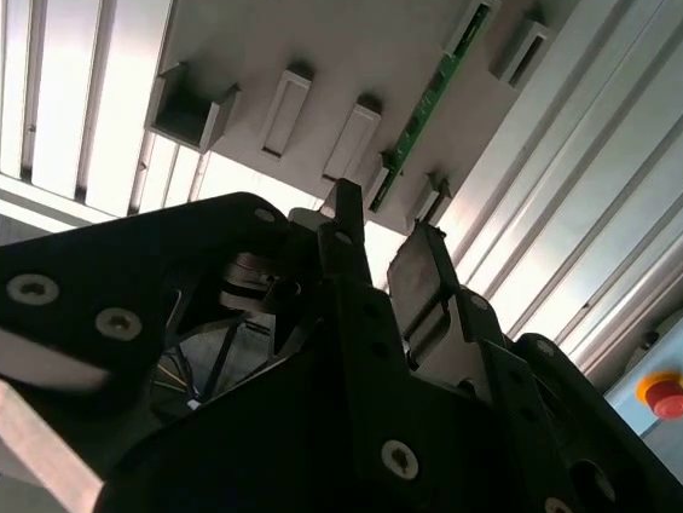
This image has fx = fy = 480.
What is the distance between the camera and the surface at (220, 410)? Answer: 6.9cm
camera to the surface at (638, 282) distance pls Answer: 36.7cm
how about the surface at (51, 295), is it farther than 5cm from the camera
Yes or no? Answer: yes
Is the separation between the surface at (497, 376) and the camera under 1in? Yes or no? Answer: no
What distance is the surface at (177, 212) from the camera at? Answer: 10.1cm
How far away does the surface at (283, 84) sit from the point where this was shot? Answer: 28.8cm
